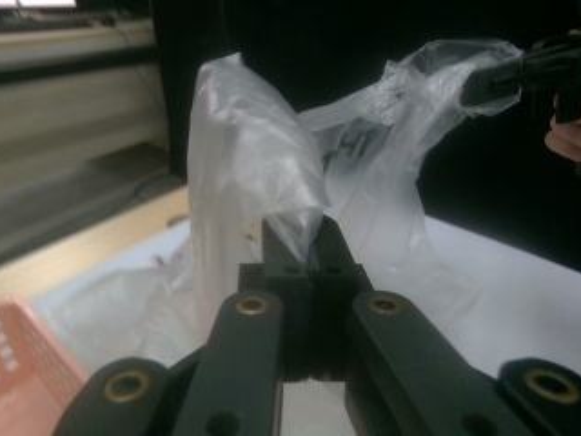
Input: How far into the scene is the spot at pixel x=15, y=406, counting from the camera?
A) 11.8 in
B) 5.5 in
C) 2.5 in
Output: A
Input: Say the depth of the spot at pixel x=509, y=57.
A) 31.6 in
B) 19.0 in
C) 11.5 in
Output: C
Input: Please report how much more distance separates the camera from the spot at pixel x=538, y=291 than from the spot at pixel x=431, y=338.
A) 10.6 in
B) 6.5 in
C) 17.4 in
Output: C
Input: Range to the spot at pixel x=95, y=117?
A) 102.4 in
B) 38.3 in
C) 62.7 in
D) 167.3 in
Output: C
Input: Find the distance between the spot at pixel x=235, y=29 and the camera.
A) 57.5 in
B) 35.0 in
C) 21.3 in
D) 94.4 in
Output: A
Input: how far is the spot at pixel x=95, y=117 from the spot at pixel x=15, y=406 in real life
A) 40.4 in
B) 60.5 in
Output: B
